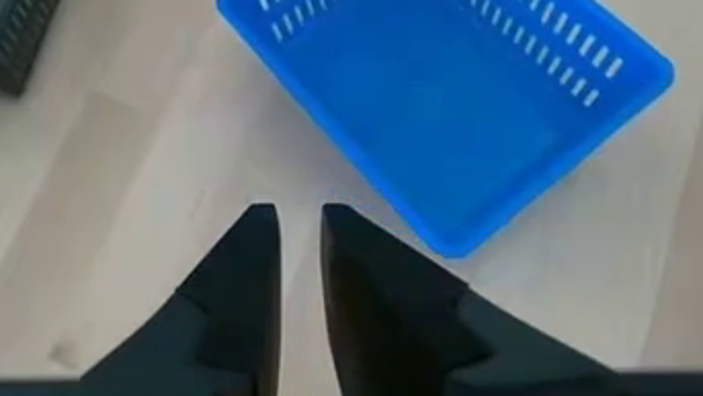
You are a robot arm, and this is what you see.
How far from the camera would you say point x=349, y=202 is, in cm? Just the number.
31.5
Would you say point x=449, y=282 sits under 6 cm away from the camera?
No.
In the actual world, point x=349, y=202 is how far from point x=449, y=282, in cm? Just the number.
23.5
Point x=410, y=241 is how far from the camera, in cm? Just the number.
30.8
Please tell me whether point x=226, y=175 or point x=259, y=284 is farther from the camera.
point x=226, y=175
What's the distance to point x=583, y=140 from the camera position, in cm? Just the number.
26.1
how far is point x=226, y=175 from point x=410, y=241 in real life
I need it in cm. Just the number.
9.2
